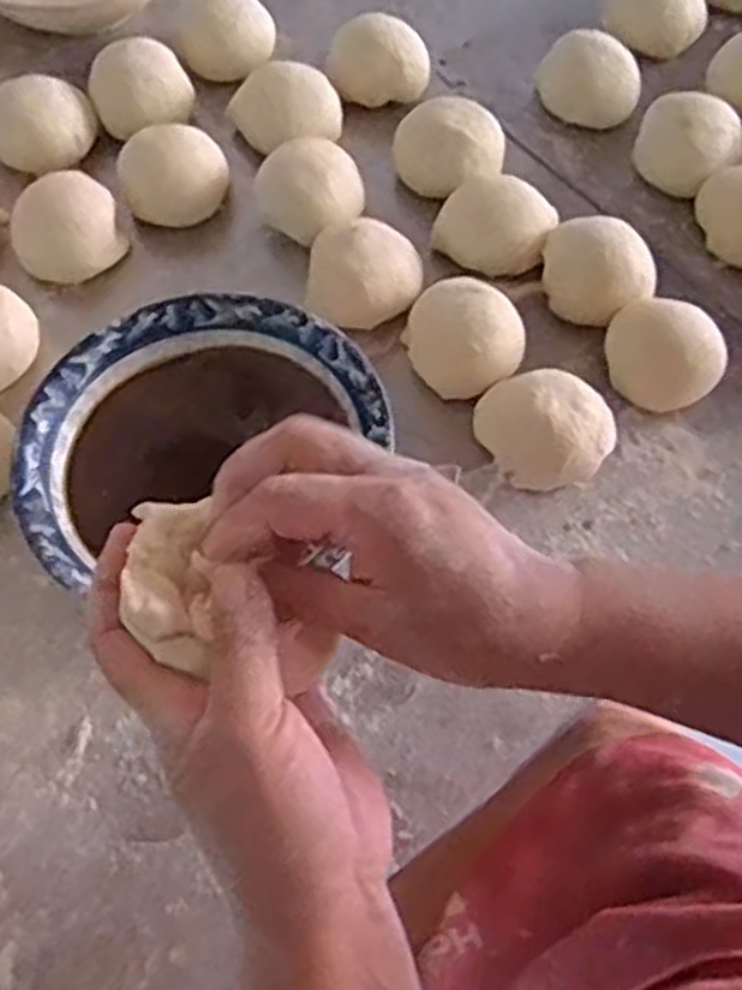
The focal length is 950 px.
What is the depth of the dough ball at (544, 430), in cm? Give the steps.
Edge pixels: (472, 431), (617, 431)
Actual size ≈ 7.4 cm
Apparent size = 617 − 472 = 145 px
Distance = focal length × actual size / apparent size = 950 × 7.4 / 145 = 48.5 cm
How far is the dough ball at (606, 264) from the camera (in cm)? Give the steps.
Edge pixels: (541, 272), (657, 272)
Actual size ≈ 6.6 cm
Apparent size = 657 − 541 = 116 px
Distance = focal length × actual size / apparent size = 950 × 6.6 / 116 = 54.1 cm
